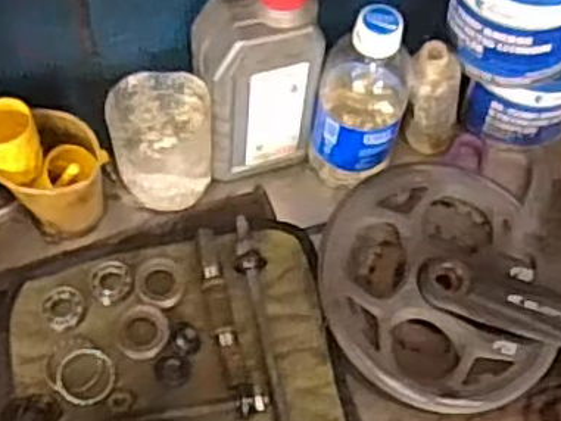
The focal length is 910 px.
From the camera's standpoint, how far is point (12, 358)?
0.620 m

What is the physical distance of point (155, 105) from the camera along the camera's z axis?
2.176 feet

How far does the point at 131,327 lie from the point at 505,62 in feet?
1.052

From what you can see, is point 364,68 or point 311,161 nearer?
point 364,68

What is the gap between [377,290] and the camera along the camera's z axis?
2.142ft

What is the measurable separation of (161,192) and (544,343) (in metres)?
0.294

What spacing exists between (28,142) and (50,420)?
0.602 feet

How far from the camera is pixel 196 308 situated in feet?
2.102

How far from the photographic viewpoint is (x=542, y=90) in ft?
2.185

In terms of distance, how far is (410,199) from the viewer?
25.63 inches

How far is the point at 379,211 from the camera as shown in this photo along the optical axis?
25.14 inches

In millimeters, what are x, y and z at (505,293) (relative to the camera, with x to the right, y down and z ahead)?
(155, 58, 626)

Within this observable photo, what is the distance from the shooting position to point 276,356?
0.624 m

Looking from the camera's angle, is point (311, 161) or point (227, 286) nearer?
point (227, 286)

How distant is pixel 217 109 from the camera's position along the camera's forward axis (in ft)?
2.067

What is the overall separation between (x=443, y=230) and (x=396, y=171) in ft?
0.221

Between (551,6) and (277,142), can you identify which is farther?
(277,142)

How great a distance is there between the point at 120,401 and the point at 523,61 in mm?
364

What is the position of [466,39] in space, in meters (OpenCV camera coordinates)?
(0.129, -0.119, 0.640)

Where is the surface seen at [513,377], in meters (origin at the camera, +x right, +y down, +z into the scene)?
(0.158, 0.114, 0.615)

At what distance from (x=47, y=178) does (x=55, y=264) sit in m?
0.067
